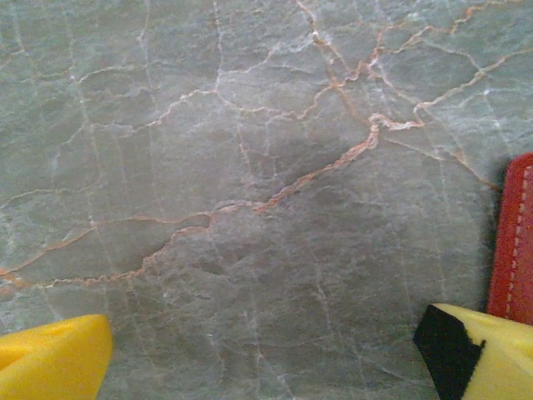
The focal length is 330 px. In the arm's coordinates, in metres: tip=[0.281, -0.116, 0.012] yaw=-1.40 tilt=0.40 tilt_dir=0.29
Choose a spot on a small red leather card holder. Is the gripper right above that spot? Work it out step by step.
Small red leather card holder: pixel (511, 283)
Spot straight below the gripper: (267, 316)
Gap right in the image ≈ 0.065 m
Gap up in the image ≈ 0.012 m
Image right, in the arm's axes = (cos(yaw), sin(yaw)) = (cos(-1.40), sin(-1.40)) = (0.170, -0.985)
Image up, in the arm's axes = (-sin(yaw), cos(yaw)) = (0.985, 0.170)
Move = gap right × image right + gap up × image up = 0.065 × (0.170, -0.985) + 0.012 × (0.985, 0.170) = (0.023, -0.062) m
New position = tip + move = (0.281, -0.116) + (0.023, -0.062) = (0.304, -0.178) m
Length of the move = √(0.023² + (-0.062)²) = 0.066 m
Lined up (within 0.02 m)? 0.066 ≥ 0.02, so no
